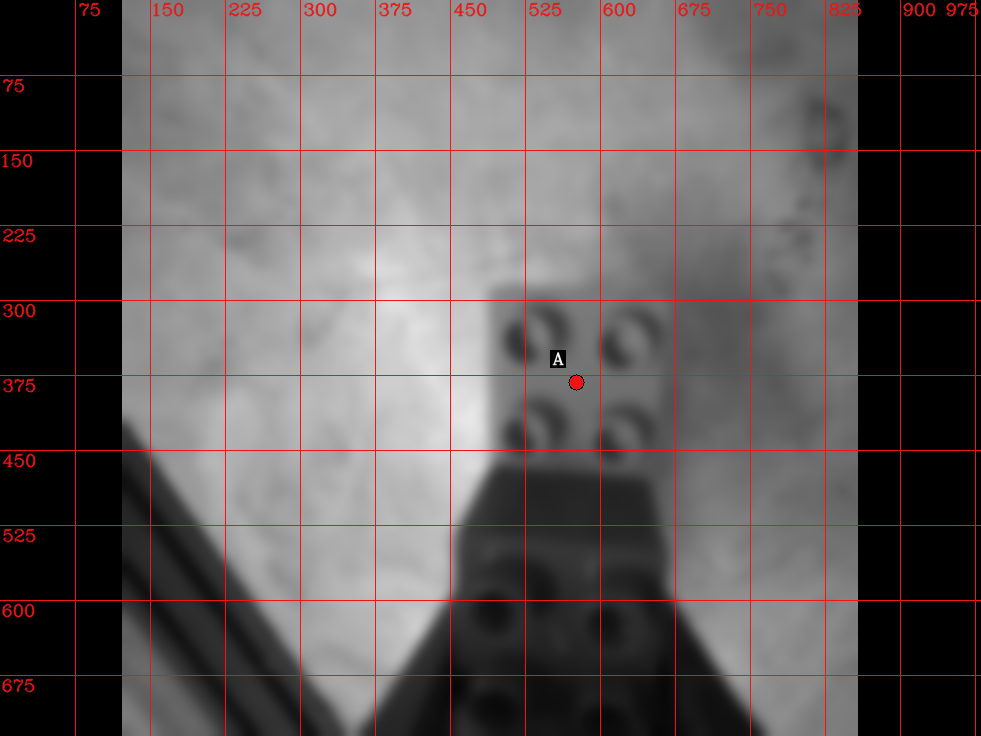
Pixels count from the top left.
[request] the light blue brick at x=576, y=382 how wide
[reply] 1.2 inches.
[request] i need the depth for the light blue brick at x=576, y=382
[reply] 2.8 inches.
